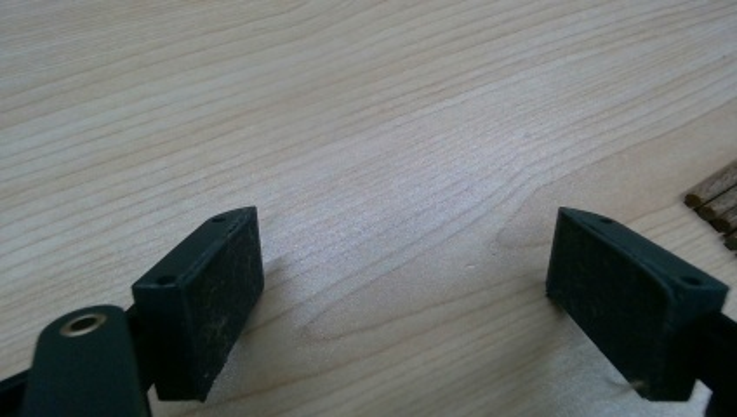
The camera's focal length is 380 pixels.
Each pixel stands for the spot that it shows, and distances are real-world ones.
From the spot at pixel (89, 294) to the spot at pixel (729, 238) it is 7.0 in.
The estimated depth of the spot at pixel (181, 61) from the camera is 5.7 in.
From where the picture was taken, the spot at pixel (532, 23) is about 6.1 in away.
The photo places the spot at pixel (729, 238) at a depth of 4.2 in.
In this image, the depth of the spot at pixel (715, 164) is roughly 4.7 in.
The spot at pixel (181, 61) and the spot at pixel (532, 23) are 5.6 in apart.
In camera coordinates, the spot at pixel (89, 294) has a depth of 4.0 in.
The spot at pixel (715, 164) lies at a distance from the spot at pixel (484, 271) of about 3.4 in.
